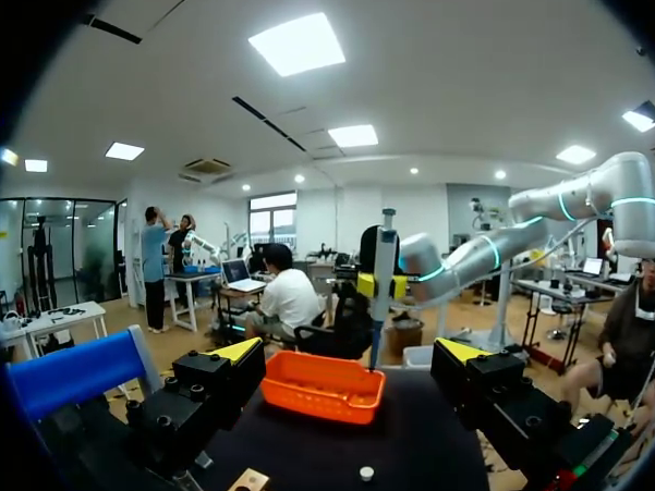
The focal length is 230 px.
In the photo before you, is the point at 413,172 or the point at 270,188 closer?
the point at 413,172

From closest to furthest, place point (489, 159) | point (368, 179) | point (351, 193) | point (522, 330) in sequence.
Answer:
point (522, 330), point (489, 159), point (368, 179), point (351, 193)

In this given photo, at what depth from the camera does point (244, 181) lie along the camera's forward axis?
4.631 m

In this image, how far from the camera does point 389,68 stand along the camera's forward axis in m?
1.530

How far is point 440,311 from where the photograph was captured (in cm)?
164.7

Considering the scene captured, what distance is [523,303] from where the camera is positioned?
312.5cm

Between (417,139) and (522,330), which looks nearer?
(522,330)

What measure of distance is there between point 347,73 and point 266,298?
2086mm

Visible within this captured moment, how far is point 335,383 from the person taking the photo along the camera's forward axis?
0.535 meters

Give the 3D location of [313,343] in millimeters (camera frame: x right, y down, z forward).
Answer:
(-97, 617, 1371)

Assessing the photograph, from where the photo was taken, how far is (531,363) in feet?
4.420

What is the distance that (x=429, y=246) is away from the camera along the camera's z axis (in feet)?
1.638

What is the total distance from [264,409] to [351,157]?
12.689 ft

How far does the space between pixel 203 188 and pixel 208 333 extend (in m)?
3.533

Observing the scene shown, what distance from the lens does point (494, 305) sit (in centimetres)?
334.7

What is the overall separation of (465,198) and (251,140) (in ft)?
15.282

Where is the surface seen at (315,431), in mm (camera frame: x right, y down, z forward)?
(-35, 385, 367)

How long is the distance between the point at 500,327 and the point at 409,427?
2.125 metres

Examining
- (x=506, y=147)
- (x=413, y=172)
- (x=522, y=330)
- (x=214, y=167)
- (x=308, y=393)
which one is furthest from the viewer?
(x=413, y=172)

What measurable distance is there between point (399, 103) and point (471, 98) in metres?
0.812

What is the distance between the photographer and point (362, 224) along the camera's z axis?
5302 mm

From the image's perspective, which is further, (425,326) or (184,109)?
(425,326)

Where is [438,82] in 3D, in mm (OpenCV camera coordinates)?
(1003, -1581, 1603)
